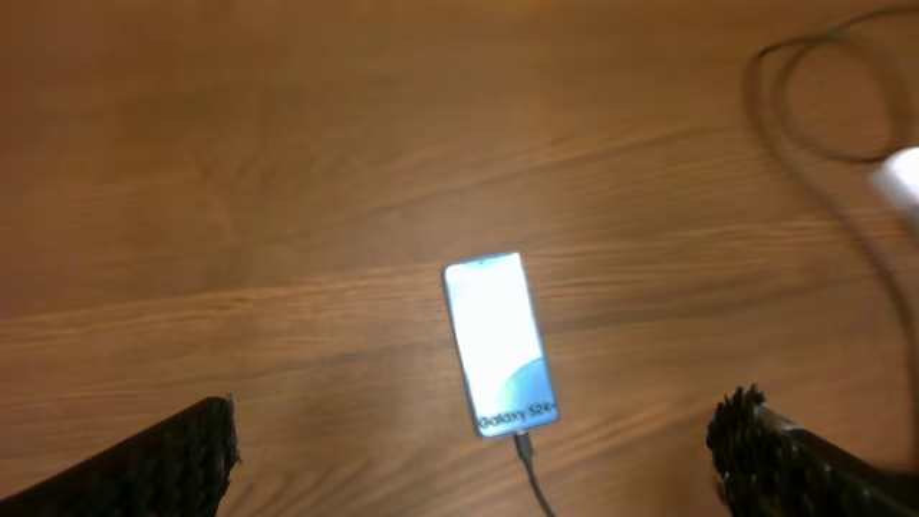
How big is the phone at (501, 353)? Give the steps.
Real size ≈ 16.0 cm
Edge pixels: (480, 257), (519, 432)
Apparent size = √((519 − 480)² + (432 − 257)²) = 179 px
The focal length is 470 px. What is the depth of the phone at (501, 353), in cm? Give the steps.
Depth = focal length × real size / apparent size = 470 × 16.0 / 179 = 42.0 cm
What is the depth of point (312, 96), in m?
0.47
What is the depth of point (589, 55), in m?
0.53
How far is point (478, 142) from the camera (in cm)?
48.2
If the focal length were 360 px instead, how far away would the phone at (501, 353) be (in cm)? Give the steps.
Depth = focal length × real size / apparent size = 360 × 16.0 / 179 = 32.2 cm
